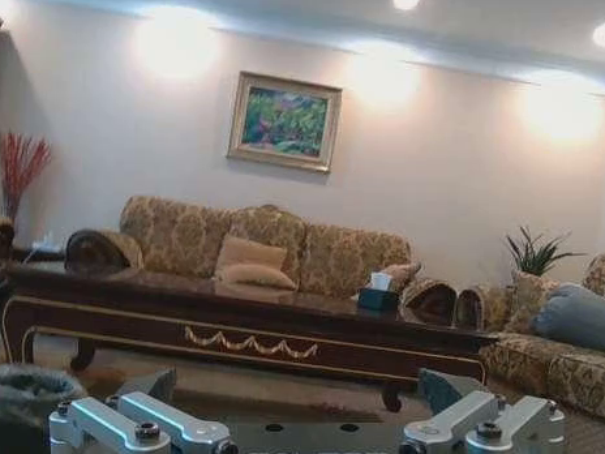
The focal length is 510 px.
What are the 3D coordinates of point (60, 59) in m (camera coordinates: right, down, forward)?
(-1.838, -1.273, 3.891)

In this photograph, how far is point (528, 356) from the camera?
222.5cm

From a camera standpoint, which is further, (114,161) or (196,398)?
(114,161)

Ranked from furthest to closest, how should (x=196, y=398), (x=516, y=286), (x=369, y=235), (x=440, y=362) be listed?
(x=369, y=235), (x=516, y=286), (x=196, y=398), (x=440, y=362)

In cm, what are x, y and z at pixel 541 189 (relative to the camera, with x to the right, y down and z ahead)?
(192.3, -29.1, 425.6)

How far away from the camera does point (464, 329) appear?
6.060ft

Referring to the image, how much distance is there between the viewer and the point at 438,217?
13.583ft

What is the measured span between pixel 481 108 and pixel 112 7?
9.791 ft

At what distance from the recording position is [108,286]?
167.8 cm

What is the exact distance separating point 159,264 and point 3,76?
6.311 feet

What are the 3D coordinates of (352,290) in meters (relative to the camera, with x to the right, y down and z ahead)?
(0.344, 0.440, 3.534)

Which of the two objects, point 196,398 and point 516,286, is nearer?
point 196,398

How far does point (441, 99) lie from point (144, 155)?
2369mm

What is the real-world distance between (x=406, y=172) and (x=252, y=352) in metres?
2.717

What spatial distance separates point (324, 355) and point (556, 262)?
10.327 feet

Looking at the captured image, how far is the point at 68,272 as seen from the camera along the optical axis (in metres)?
1.772

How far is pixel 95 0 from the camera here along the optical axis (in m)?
3.949

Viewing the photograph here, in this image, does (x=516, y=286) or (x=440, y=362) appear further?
(x=516, y=286)

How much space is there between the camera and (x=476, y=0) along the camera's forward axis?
3.655m

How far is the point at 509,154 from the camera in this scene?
424.2 cm

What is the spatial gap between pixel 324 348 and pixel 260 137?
2.529 meters

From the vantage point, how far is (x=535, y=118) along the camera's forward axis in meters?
4.288

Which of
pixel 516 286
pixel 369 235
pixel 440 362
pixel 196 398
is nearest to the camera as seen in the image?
pixel 440 362
